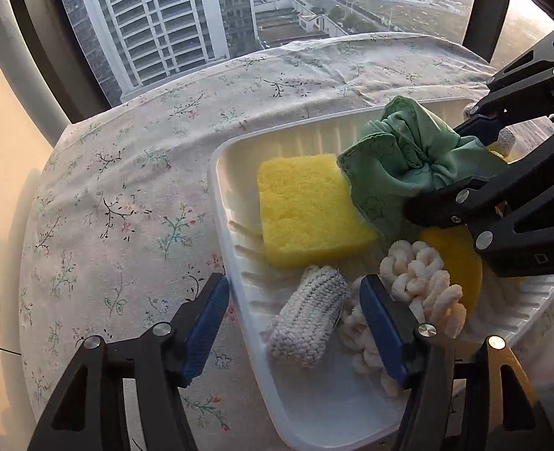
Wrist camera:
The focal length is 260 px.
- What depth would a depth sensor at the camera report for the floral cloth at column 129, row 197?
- 0.194 m
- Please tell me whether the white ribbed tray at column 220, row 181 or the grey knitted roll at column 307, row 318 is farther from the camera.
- the white ribbed tray
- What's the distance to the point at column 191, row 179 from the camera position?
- 0.195 m
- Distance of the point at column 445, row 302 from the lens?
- 0.084 m
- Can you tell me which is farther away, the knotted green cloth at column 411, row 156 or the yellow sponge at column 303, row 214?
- the yellow sponge
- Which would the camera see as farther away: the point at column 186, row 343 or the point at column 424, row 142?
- the point at column 424, row 142
